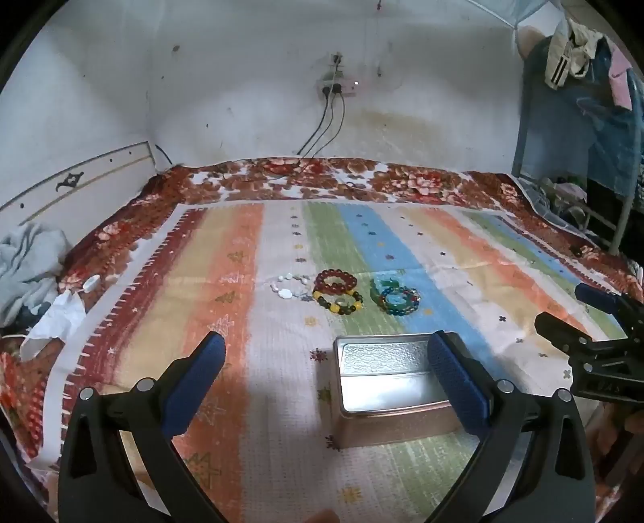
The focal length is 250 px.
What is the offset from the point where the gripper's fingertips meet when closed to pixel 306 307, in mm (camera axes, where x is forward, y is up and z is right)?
(242, -30, -30)

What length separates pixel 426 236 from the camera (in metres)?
0.633

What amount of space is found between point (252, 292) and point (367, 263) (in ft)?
0.772

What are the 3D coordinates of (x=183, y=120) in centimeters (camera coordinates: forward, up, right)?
(93.3, 72.8, -71.8)

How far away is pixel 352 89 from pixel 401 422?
1.222 meters

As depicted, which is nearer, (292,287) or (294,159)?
(292,287)

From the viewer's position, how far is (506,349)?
29.4 centimetres

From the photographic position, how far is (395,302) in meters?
0.395

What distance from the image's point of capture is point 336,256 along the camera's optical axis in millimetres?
514

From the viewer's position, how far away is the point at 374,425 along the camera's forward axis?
0.168m

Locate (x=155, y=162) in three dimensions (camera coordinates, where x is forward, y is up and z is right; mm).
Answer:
(969, 530, -879)

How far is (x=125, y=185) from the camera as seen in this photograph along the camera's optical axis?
75.0cm

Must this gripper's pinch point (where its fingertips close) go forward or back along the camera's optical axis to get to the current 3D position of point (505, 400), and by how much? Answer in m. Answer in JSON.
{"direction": "back", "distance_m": 0.078}

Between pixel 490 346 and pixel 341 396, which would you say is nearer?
pixel 341 396

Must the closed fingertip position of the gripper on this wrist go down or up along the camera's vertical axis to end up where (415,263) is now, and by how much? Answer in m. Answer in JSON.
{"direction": "up", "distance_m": 0.040}

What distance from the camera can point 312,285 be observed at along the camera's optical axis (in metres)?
0.424

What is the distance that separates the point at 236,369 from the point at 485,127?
1.603m

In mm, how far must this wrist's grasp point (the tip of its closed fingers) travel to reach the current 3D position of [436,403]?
127

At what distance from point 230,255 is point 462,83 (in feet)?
4.652

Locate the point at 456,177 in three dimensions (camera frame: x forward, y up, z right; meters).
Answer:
(1.056, 0.441, 0.647)

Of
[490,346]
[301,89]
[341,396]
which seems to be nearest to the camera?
[341,396]

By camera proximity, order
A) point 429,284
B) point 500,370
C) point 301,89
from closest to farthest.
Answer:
1. point 500,370
2. point 429,284
3. point 301,89

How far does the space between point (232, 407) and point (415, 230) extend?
615 mm

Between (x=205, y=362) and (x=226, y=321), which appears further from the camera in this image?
(x=226, y=321)

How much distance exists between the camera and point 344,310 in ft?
1.224

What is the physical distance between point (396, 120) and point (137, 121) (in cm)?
130.3

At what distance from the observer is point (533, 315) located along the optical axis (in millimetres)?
355
